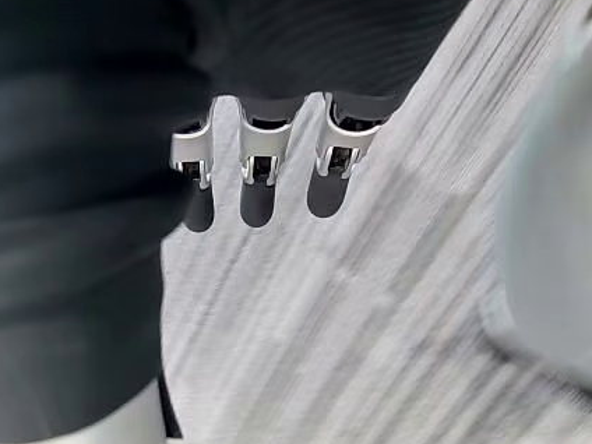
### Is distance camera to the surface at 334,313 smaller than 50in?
yes

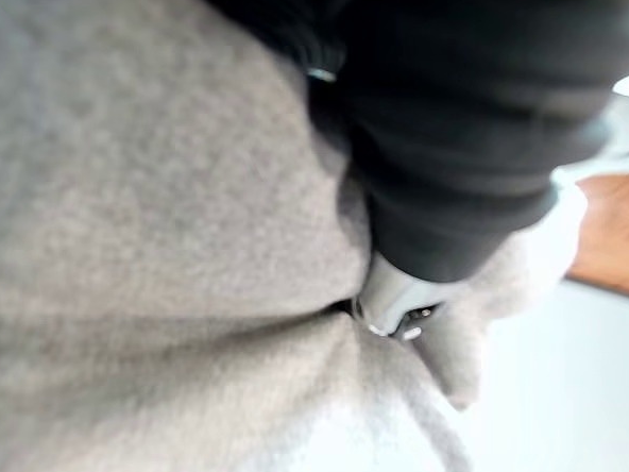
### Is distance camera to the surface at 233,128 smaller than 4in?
yes

